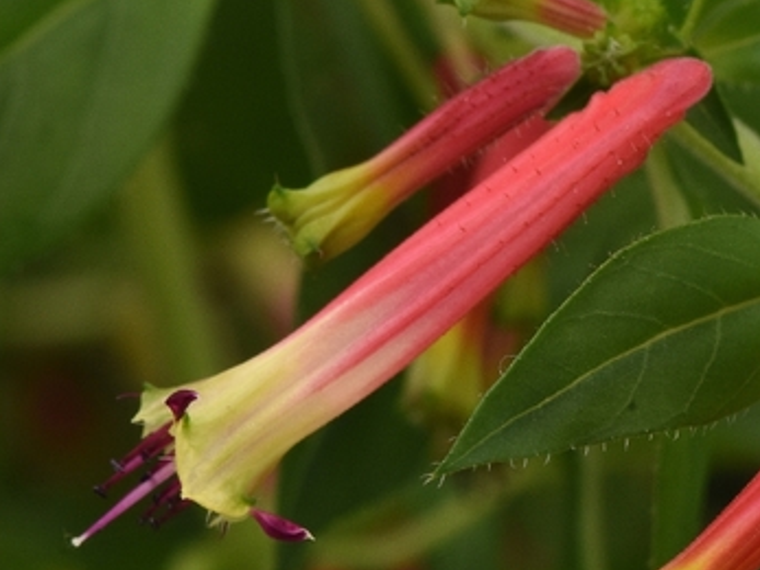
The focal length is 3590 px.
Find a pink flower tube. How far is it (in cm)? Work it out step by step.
Location: (393, 310)
Edges: (75, 540), (708, 66)
Size in the image = √((708 - 75)² + (540 - 66)²) = 791 px
Physical size ≈ 2.9 cm
Distance from the camera = focal length · physical size / size in the image = 3590 · 2.9 / 791 = 13.2 cm
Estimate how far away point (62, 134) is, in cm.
16.4
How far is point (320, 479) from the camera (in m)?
0.16
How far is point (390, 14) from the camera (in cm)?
17.6
